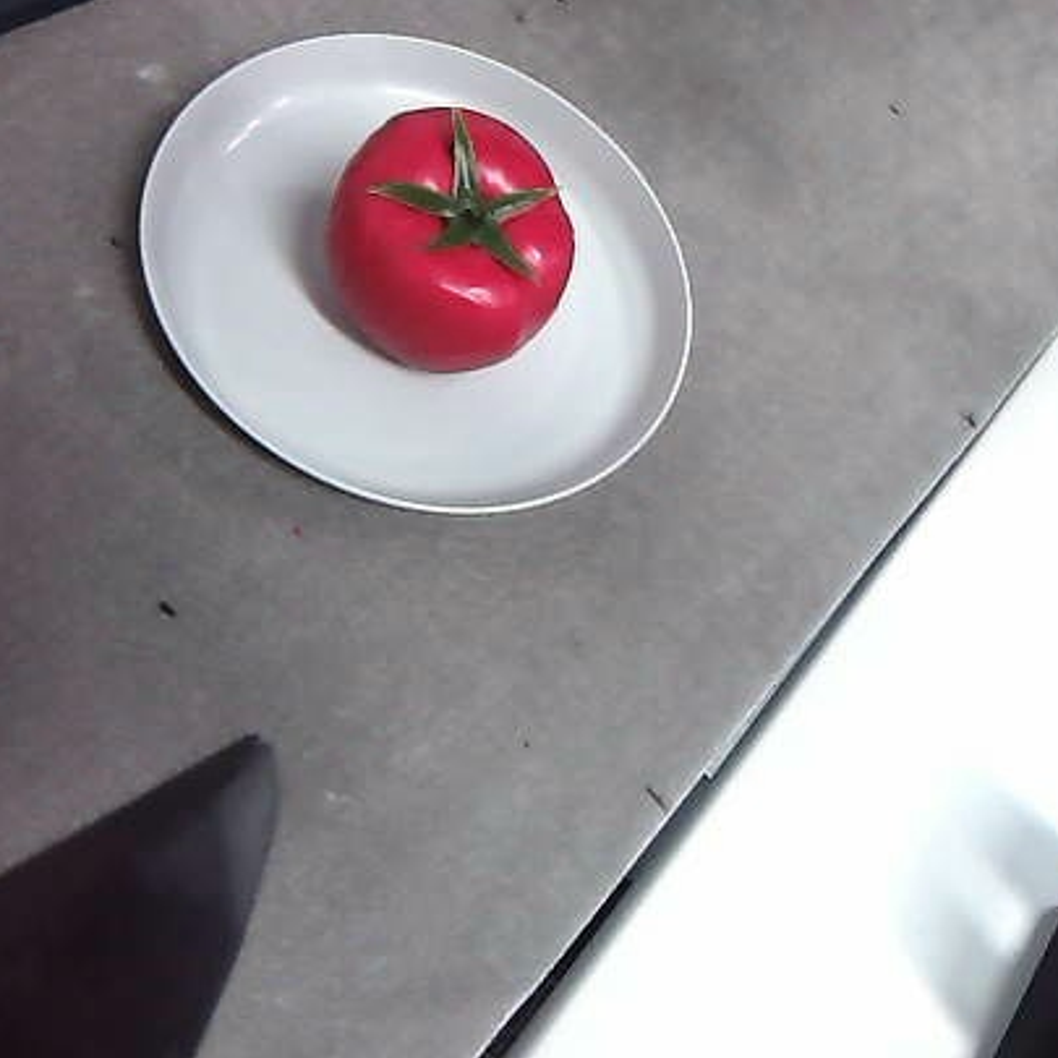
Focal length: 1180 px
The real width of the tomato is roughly 7.5 centimeters.
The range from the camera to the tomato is 35.5 centimeters.
